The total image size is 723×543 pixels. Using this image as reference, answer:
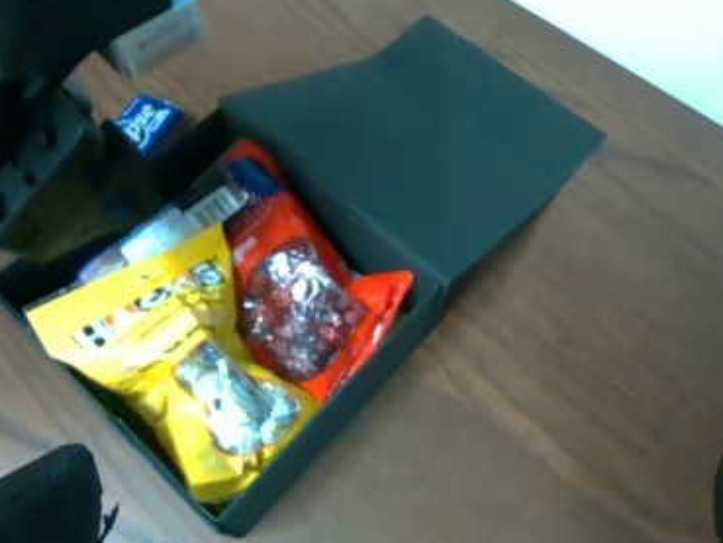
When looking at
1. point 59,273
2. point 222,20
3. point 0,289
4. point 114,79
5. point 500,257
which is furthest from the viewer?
point 222,20

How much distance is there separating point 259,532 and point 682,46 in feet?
1.667

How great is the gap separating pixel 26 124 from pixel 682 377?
16.82 inches

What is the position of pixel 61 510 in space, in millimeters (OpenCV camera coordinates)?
(-41, 33, 91)

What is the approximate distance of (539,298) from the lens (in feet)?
1.524

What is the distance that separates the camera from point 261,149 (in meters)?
0.427

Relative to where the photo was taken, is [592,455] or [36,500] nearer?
[36,500]

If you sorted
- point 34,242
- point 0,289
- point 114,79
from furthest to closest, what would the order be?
point 114,79 > point 0,289 > point 34,242

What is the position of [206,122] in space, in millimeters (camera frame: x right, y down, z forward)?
(-103, -100, 431)

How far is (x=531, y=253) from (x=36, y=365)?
1.170ft

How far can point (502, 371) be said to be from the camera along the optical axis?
0.439 meters

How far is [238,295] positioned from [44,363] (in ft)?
0.478

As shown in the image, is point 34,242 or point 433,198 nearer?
point 34,242

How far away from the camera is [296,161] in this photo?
0.413 metres

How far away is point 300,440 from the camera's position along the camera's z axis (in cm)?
34.9

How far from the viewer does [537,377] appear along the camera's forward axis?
439mm

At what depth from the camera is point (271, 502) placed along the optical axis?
38.9 centimetres

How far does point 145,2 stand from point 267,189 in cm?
16.8

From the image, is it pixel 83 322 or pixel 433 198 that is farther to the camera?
pixel 433 198

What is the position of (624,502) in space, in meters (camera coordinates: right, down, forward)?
(0.170, 0.150, 0.403)

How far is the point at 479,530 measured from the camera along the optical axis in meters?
0.394

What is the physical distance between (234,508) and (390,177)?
0.227 meters

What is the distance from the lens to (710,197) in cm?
51.0
